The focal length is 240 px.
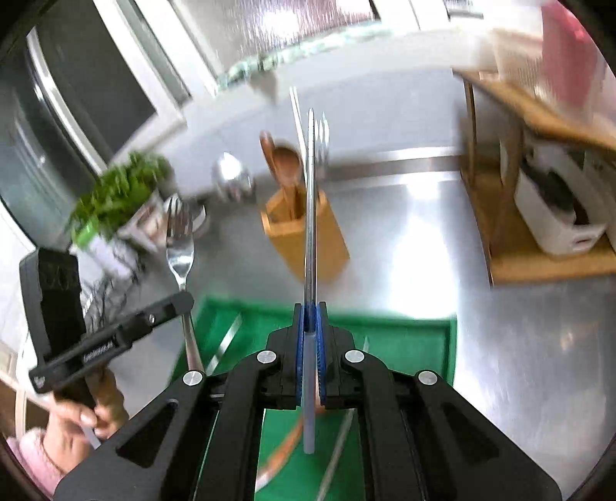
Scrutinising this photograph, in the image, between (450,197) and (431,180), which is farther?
(431,180)

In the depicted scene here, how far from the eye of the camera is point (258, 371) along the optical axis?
66 mm

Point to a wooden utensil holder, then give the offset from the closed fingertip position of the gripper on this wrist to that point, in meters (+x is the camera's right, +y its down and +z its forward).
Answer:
(328, 242), offset (0.026, -0.049, 0.155)

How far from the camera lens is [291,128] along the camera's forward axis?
0.385 meters

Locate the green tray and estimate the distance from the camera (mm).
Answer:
(424, 339), 192 mm

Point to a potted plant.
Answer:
(116, 200)

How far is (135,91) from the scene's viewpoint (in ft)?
1.150

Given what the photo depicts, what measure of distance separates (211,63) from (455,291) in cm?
56.1

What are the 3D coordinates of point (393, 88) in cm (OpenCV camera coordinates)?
(13.2, -25.0, 27.8)

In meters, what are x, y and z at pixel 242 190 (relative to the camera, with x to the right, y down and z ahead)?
(-0.075, -0.074, 0.263)

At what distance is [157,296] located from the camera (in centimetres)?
44.4

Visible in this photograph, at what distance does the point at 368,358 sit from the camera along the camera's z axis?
7.5cm

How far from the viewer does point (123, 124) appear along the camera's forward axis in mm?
433

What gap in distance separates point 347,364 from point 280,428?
0.180m

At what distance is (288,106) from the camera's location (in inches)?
13.84

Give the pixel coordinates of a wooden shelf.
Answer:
(511, 262)

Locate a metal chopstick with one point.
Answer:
(310, 216)

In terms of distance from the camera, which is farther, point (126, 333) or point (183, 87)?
point (183, 87)

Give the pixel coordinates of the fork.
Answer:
(180, 247)

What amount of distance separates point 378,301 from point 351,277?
0.168 feet

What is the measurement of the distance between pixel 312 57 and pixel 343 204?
0.254 m

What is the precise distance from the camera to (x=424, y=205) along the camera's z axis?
31.9 centimetres

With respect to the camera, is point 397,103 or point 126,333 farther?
point 397,103
